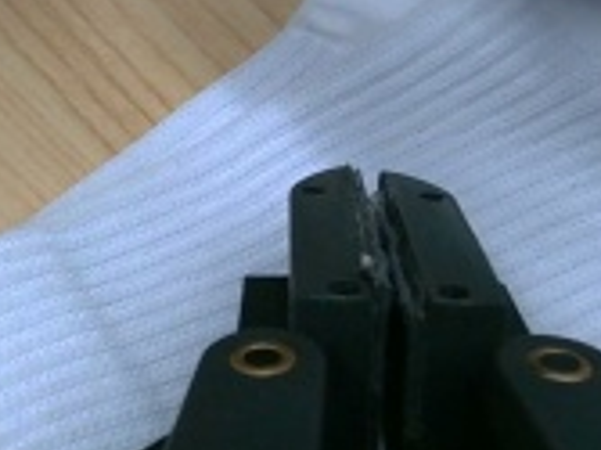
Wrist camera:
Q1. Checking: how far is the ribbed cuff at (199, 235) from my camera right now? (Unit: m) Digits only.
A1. 0.12

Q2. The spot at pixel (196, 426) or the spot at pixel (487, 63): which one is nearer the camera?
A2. spot at pixel (196, 426)

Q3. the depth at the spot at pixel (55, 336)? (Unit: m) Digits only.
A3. 0.11

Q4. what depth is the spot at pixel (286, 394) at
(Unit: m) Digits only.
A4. 0.07

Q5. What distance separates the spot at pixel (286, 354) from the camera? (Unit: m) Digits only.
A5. 0.07

